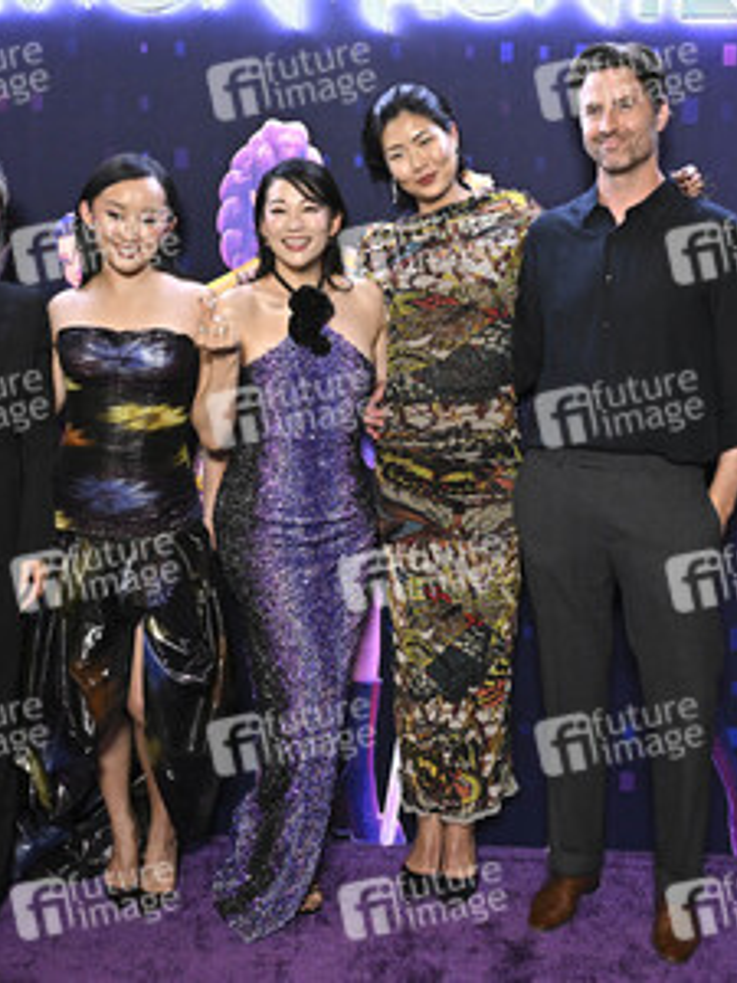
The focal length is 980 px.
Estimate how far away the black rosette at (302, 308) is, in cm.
194.2
